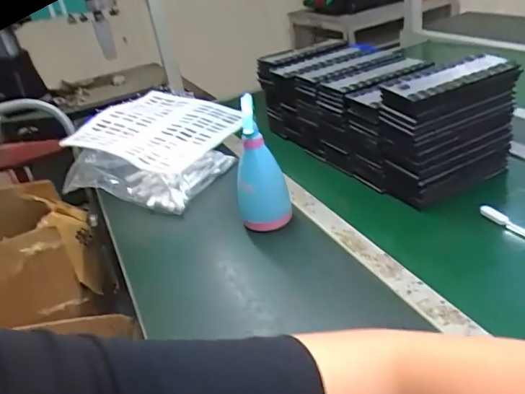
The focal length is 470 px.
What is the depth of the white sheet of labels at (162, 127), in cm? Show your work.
Edge pixels: (60, 144), (241, 114)
Physical size ≈ 39.2 cm
Size in the image = √((241 − 60)² + (144 − 114)²) = 183 px
Distance = focal length × physical size / size in the image = 470 × 39.2 / 183 = 100.7 cm
